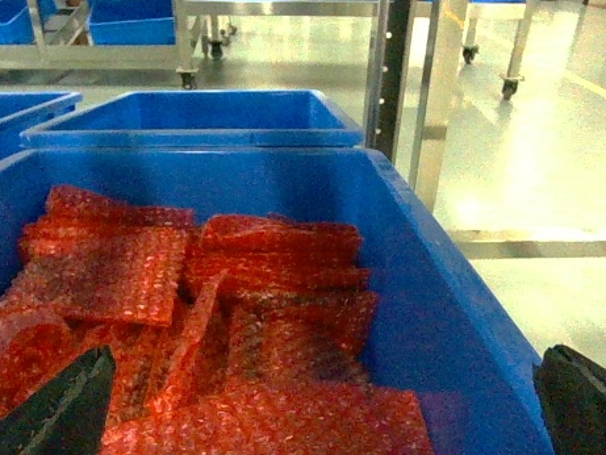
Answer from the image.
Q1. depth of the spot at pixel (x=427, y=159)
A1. Approximately 807 mm

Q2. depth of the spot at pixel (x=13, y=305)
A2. Approximately 368 mm

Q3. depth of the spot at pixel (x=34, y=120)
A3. Approximately 745 mm

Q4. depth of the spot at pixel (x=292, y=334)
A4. Approximately 392 mm

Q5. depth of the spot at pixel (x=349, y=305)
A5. Approximately 422 mm

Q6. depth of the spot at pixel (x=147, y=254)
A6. Approximately 420 mm

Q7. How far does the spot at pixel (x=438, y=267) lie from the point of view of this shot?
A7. Approximately 273 mm

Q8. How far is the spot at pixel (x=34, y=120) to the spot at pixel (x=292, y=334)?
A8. Approximately 570 mm

